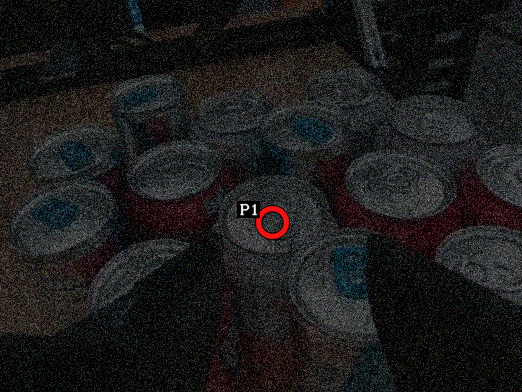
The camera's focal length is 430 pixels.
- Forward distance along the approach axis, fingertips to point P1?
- Something like 3.6 inches.
